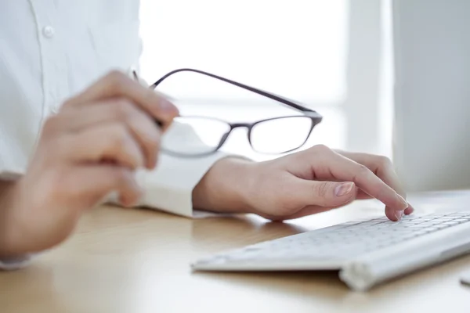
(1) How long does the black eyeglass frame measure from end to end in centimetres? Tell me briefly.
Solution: Somewhere around 13.9 cm.
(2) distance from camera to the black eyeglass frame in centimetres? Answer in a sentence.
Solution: The black eyeglass frame sits about 72.4 cm away.
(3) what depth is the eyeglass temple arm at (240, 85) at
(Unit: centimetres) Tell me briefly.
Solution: Depth: 71.8 cm.
